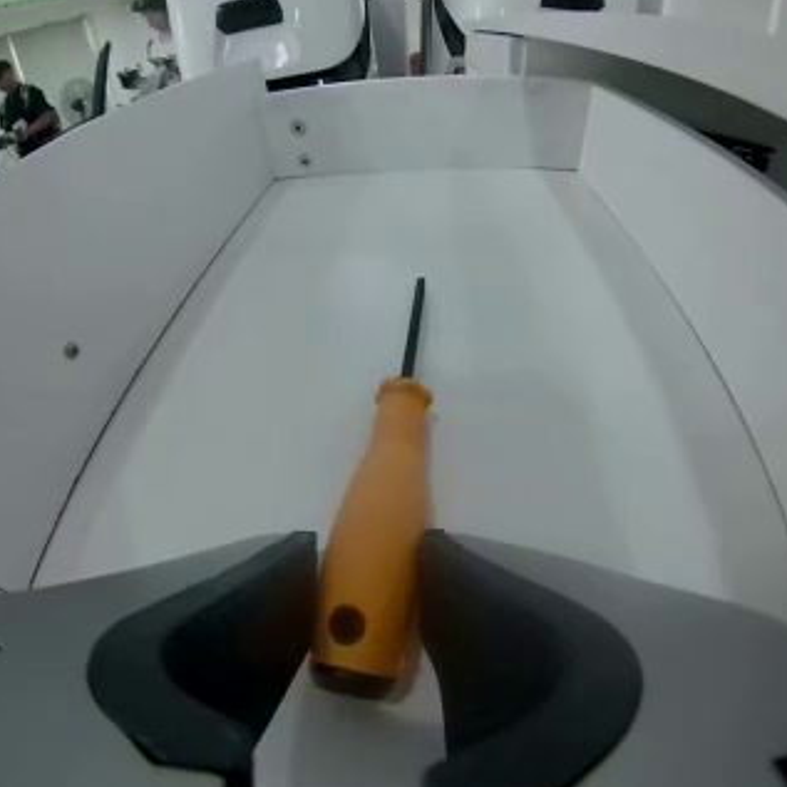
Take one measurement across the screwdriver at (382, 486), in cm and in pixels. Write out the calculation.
Actual size ~ 2.4 cm
Endpoints: (352, 482), (428, 493)
Apparent size = sqrt((428 - 352)**2 + (493 - 482)**2) = 77 px
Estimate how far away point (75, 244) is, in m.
0.142
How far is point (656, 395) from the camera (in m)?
0.141
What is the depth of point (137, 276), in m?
0.186
